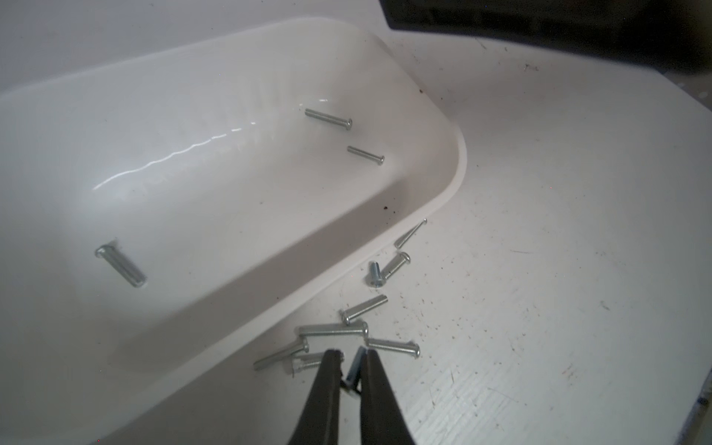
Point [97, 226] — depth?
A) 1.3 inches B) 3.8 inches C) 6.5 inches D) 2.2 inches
C
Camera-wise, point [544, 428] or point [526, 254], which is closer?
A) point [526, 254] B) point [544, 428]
B
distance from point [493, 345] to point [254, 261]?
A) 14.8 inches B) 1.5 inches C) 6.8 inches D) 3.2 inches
C
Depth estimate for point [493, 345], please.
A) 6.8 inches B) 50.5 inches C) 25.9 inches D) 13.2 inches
A
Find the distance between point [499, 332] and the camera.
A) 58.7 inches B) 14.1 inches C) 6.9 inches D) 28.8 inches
C
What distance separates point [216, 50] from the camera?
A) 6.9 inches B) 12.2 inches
A
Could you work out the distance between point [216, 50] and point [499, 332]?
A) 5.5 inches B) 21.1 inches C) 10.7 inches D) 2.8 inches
C
